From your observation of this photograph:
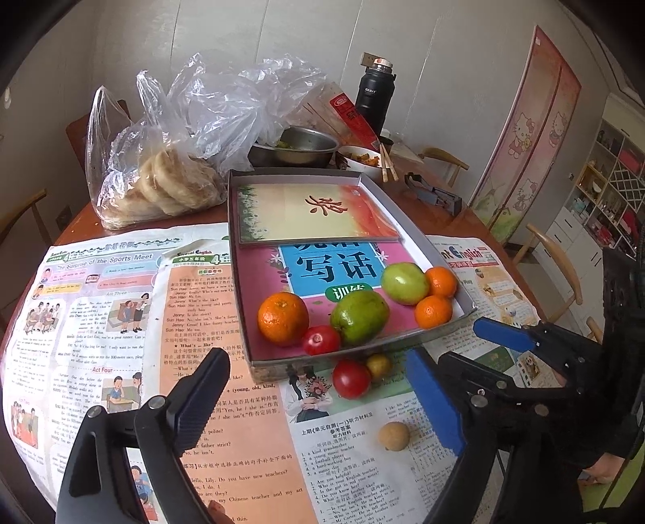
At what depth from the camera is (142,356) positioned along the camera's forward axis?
16.3cm

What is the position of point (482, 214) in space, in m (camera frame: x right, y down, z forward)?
(1.315, -0.541, 1.632)

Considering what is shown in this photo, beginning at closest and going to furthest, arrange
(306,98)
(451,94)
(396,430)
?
(396,430), (306,98), (451,94)

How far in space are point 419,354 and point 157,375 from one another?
0.617ft

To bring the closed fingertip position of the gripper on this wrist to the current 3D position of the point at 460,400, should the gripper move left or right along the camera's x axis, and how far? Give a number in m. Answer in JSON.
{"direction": "right", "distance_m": 0.051}

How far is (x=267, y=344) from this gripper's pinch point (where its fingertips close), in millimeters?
70

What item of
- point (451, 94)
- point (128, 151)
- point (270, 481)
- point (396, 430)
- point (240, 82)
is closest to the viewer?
point (270, 481)

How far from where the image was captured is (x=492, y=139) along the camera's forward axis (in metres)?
1.134

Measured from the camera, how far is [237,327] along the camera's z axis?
0.673 ft

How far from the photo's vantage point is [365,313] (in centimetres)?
18.2

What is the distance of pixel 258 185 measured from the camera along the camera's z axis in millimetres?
339

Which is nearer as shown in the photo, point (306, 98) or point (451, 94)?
point (306, 98)

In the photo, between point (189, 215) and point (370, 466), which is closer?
point (370, 466)

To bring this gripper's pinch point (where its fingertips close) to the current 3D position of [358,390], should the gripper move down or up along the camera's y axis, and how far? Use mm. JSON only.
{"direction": "down", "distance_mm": 45}

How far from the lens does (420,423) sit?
0.170m

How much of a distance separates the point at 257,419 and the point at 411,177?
569mm

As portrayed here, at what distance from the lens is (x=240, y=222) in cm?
27.5

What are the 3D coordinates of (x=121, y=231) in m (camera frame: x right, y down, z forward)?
(-0.272, -0.069, 0.255)

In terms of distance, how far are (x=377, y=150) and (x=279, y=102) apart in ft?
0.783

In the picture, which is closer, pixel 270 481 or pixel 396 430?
pixel 270 481

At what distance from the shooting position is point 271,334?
0.170 m

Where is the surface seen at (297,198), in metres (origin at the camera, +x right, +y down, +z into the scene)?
(-0.030, -0.116, 0.331)

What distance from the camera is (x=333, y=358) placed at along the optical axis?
169mm

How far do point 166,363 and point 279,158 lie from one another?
0.330 m

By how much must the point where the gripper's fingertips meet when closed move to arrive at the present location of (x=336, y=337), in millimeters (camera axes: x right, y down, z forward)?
(13, 6, 46)

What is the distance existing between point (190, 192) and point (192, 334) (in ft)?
0.615
